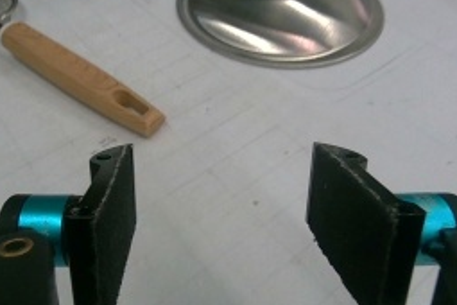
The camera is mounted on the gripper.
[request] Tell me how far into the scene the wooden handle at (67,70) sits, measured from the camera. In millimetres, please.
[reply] 221 mm
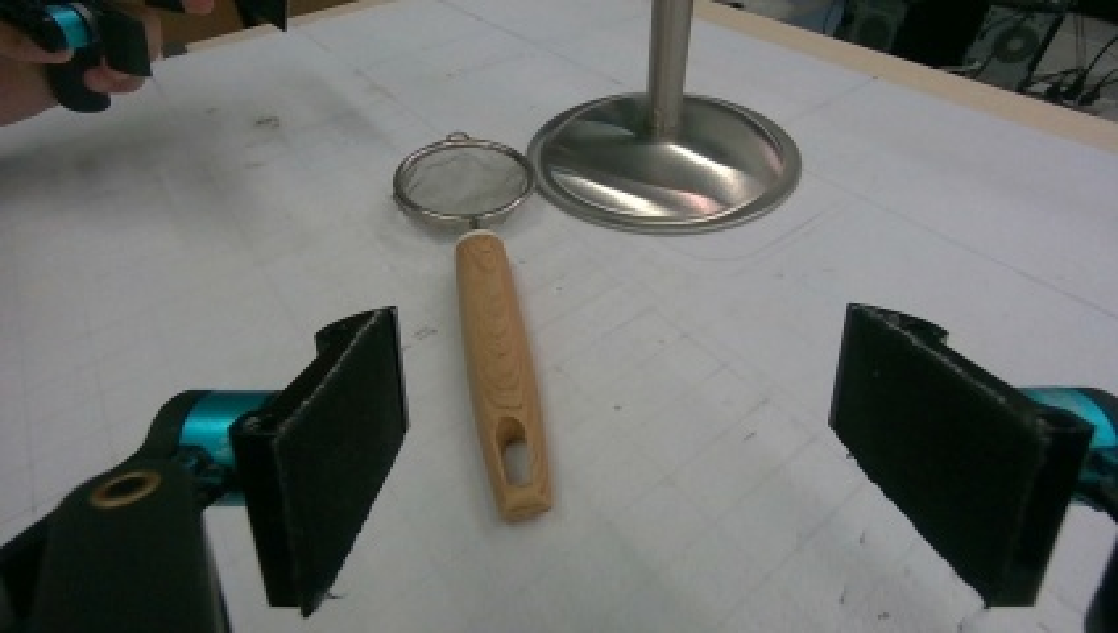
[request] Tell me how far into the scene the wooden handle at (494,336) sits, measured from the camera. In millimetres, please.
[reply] 204 mm
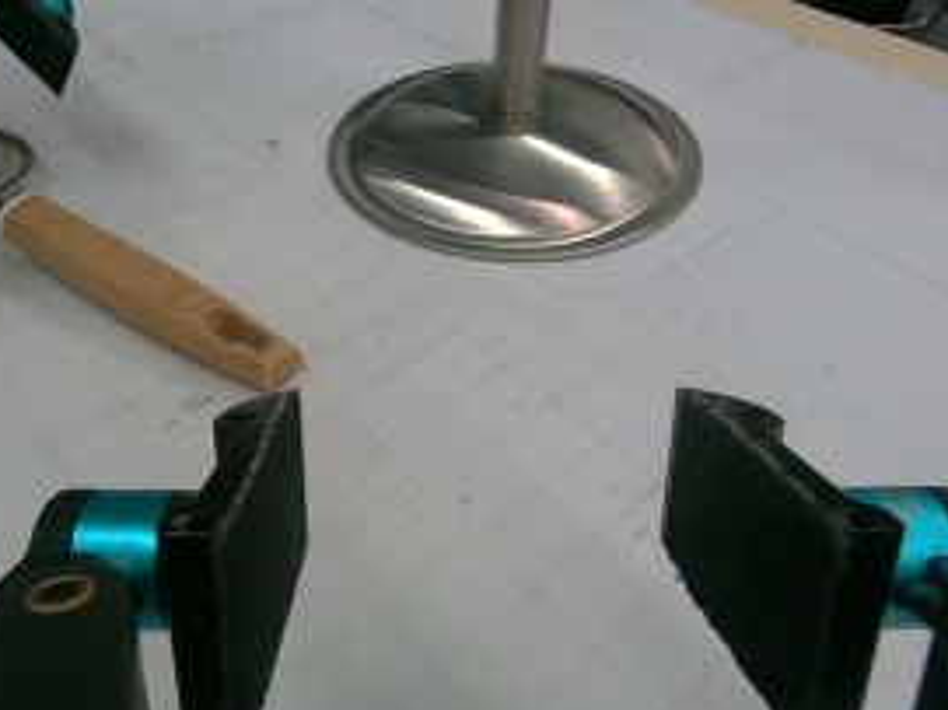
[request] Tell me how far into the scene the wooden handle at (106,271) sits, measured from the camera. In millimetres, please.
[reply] 239 mm
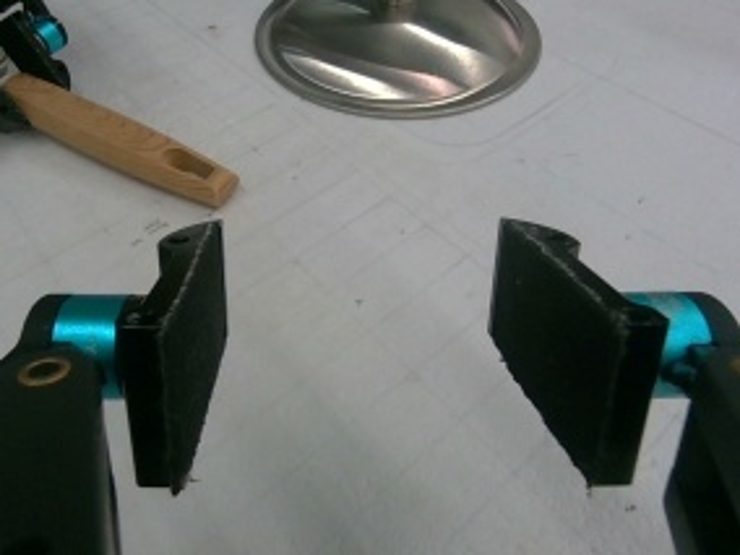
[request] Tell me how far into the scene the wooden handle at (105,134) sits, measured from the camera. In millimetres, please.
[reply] 232 mm
